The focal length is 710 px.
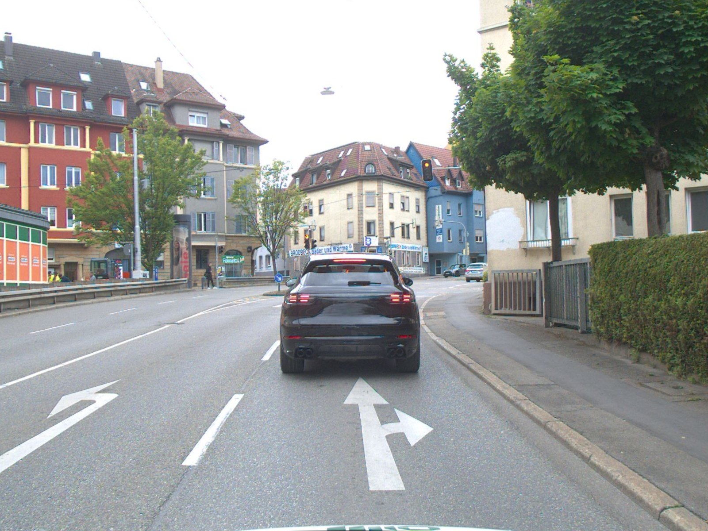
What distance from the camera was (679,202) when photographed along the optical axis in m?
16.9

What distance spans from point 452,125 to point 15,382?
9.23m

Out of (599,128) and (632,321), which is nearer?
(599,128)

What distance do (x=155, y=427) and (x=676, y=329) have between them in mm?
6006

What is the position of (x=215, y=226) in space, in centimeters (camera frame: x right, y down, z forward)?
(-1321, -351, 6783)

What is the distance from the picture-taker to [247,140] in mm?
70484

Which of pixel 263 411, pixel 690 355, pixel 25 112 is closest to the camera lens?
pixel 263 411

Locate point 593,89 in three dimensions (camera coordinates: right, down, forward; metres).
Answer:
(2.84, -1.99, 8.50)

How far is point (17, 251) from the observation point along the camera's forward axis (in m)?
28.5

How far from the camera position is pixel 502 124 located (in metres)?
12.8

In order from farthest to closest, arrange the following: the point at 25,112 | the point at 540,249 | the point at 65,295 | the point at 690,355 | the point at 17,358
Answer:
the point at 25,112 > the point at 65,295 > the point at 540,249 > the point at 17,358 > the point at 690,355

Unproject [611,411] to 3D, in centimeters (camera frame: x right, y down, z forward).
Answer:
(250, 135, 697)

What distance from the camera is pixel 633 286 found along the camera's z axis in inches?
376

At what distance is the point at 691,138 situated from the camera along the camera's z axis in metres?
9.84

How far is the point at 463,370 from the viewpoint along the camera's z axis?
400 inches

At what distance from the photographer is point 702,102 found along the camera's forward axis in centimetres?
918

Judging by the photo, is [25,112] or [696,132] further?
[25,112]

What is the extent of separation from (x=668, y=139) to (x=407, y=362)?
4622mm

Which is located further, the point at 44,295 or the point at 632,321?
the point at 44,295

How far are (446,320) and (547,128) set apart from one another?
367 inches

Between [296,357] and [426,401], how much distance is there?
83.8 inches

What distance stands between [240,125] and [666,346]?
6679 cm

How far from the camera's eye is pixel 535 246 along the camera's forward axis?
18626 millimetres
